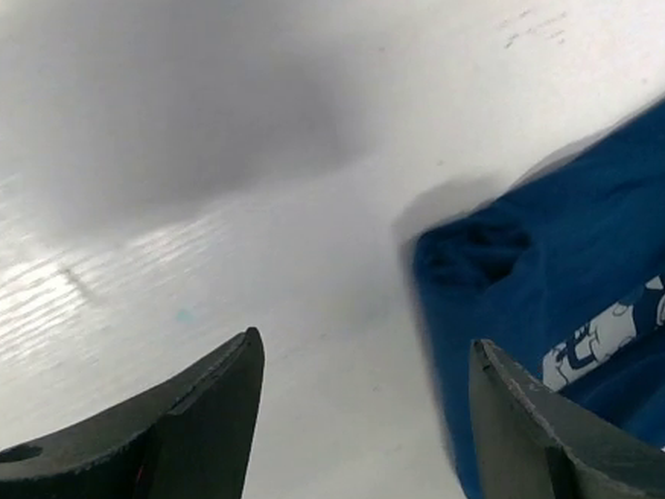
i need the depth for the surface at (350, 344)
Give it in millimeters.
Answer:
I'd estimate 231 mm.
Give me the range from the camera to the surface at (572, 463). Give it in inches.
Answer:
That's 2.8 in.
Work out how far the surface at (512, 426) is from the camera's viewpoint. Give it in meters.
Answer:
The surface at (512, 426) sits about 0.097 m away.
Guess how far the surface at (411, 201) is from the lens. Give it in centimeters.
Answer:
I'd estimate 21.6 cm.
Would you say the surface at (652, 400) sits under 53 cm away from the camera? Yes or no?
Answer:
Yes
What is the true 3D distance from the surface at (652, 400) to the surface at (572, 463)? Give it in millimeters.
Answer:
Straight line: 287 mm.
